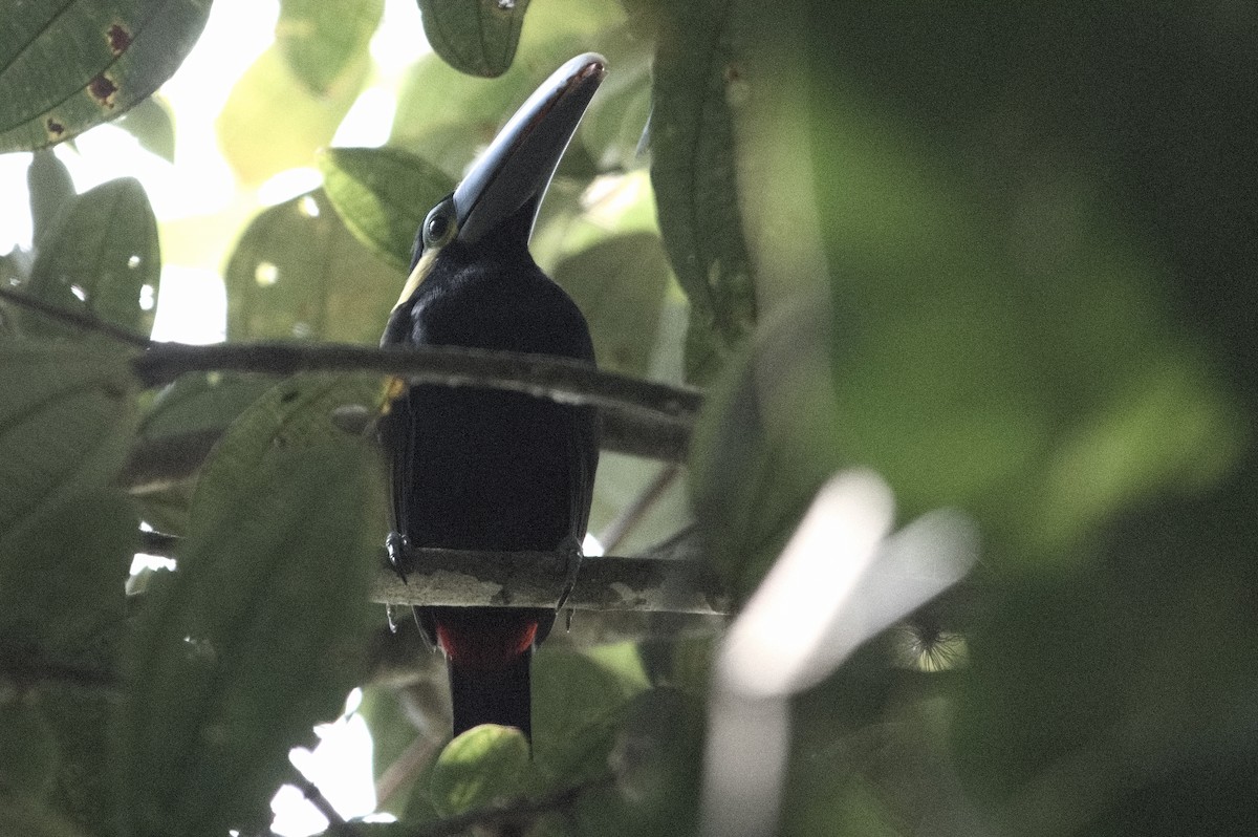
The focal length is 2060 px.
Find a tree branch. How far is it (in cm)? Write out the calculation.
Pixel: (545, 580)
Endpoints: (143, 545), (731, 596)
Size in pixels = sqrt((731 - 143)**2 + (596 - 545)**2) = 590 px
True size ~ 27.3 cm
Distance = focal length * true size / size in pixels = 2060 * 27.3 / 590 = 95.3 cm
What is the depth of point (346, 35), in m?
1.056
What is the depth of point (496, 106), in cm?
128.4
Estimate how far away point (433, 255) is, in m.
1.373
